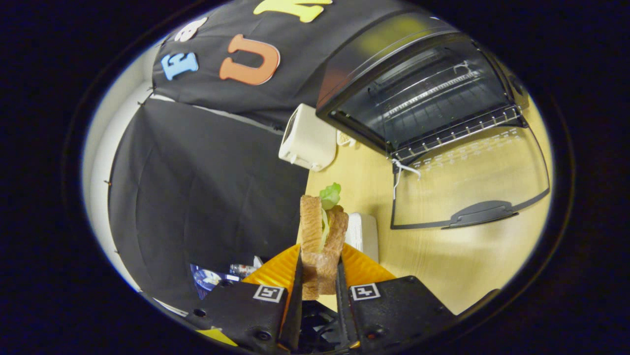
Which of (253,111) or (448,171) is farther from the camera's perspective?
(253,111)

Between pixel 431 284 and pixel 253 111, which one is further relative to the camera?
pixel 253 111

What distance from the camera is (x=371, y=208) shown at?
33.1 centimetres

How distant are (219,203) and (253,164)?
11.64 inches

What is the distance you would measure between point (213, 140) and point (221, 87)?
0.327 m

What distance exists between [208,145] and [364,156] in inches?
30.02

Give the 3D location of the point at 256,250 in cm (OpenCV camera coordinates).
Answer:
(-36.1, 43.7, 80.7)

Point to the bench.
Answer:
(443, 266)

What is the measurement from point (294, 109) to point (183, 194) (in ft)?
2.480

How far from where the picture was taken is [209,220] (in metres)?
0.688

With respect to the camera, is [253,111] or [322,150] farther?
[253,111]

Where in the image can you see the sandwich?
(322, 236)

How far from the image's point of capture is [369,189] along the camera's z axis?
1.170 ft

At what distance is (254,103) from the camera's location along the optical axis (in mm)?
649

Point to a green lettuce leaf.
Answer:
[330, 195]

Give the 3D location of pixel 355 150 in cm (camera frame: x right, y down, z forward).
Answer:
(10.5, -11.0, 44.9)

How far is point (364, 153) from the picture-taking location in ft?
1.346

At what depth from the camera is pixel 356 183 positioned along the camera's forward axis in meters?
0.404

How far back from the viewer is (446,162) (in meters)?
0.209

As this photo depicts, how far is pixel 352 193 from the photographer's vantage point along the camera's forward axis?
0.404 meters
